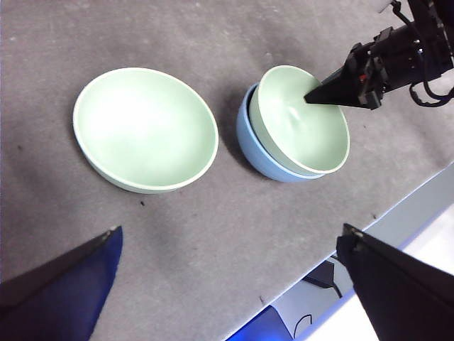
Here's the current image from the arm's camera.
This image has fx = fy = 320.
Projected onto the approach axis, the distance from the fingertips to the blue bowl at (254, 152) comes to 23.4 cm.
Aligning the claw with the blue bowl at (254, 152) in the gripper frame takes 2.5 cm right and 3.6 cm down.
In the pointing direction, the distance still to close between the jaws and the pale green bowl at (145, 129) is 24.2 cm.
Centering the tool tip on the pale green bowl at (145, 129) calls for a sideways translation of 9.8 cm left.
